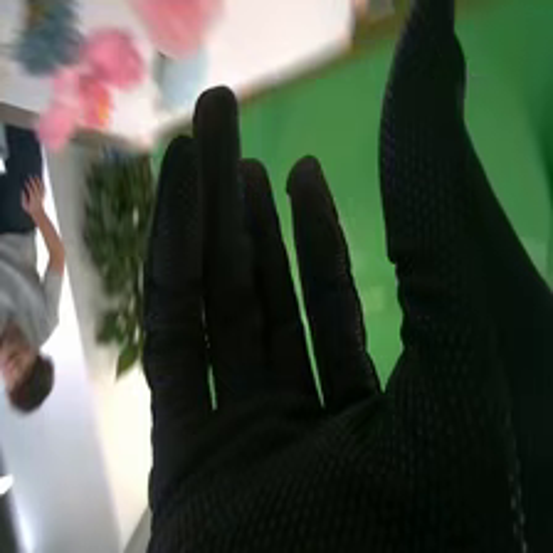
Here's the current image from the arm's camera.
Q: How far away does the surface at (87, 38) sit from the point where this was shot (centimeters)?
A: I'd say 19.5 cm.
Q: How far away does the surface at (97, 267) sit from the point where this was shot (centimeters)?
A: I'd say 283.5 cm.
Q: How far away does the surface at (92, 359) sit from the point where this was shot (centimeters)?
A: I'd say 273.0 cm.
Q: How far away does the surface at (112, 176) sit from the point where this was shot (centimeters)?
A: I'd say 281.6 cm.
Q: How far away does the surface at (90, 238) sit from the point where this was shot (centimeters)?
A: I'd say 281.2 cm.
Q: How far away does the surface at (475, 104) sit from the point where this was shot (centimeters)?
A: I'd say 94.5 cm.
